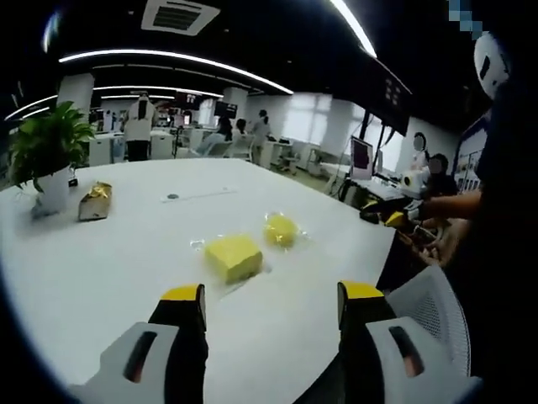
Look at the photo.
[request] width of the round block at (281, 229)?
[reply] 0.074 meters
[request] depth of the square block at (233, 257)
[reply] 0.288 meters
